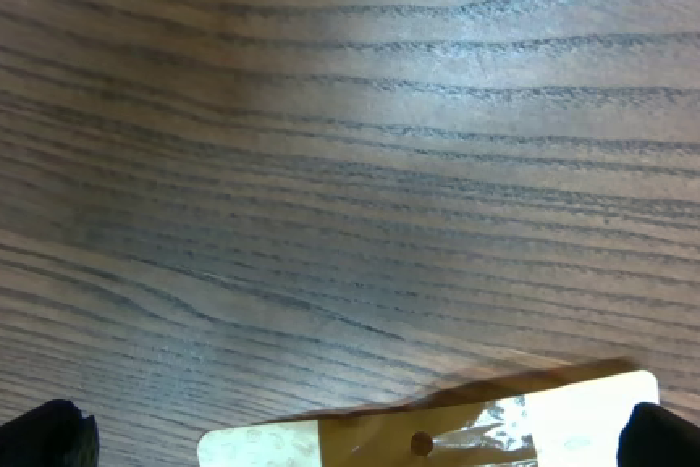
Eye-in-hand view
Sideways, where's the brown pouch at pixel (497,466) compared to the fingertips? right: 5.2 centimetres
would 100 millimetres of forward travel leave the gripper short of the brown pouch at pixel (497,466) no
